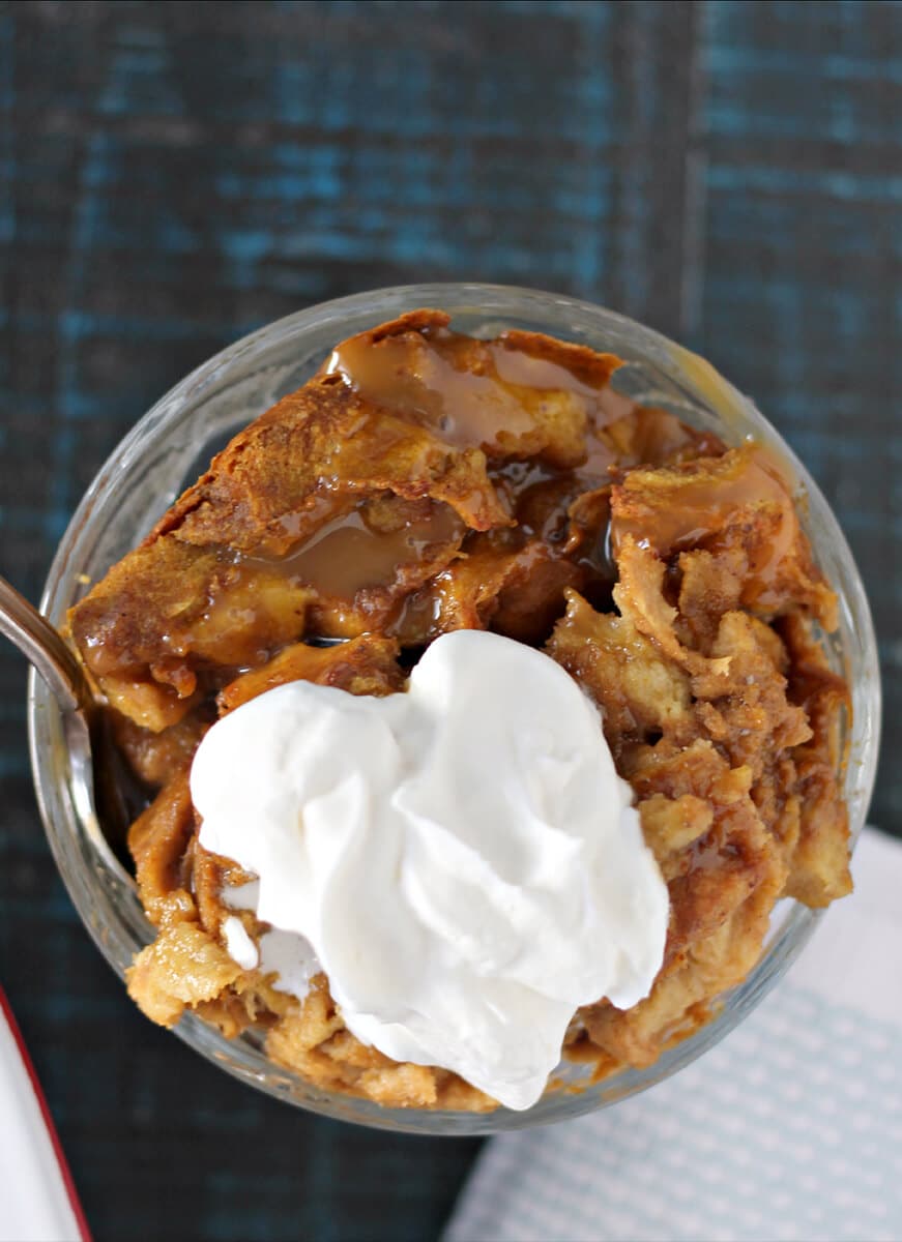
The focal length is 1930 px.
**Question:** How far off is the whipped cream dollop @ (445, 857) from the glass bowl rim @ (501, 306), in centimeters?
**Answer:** 9.1 cm.

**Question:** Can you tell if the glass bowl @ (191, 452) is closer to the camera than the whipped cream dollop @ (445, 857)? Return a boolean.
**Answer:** False

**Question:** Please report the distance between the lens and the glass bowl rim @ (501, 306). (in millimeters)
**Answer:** 274 mm.

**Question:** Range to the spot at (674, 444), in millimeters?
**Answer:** 251 mm.

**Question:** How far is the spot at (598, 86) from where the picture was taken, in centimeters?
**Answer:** 30.8 cm.

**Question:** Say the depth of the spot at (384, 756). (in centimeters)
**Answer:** 22.0 cm.

